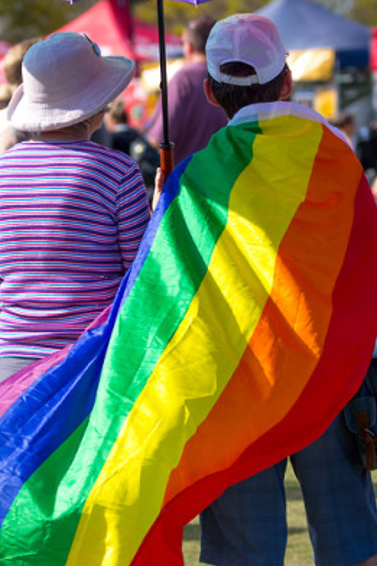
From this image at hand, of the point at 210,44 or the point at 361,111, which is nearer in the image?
the point at 210,44

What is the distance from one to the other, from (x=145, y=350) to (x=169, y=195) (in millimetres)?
400

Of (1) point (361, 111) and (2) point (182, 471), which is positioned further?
(1) point (361, 111)

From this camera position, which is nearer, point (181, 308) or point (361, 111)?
point (181, 308)

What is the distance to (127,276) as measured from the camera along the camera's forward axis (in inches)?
113

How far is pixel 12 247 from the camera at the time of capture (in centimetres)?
314

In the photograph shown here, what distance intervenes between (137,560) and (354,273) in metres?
0.84

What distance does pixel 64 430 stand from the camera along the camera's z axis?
277 centimetres

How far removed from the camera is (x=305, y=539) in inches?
198

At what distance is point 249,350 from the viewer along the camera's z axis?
107 inches

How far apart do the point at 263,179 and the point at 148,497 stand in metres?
0.79

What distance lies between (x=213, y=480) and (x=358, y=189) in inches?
30.7

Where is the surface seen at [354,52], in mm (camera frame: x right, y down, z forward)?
(2894, -4015, 20485)

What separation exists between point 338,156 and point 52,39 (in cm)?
91

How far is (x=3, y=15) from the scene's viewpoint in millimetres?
48837

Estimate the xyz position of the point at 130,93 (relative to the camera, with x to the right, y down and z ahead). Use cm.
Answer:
(-107, -352, 2162)

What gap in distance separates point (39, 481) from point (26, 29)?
159 ft

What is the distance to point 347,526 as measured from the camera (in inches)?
117

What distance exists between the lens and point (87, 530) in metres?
2.64

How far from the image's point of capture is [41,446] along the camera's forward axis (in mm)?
2757

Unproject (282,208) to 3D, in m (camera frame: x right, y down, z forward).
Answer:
(0.22, -0.18, 2.78)
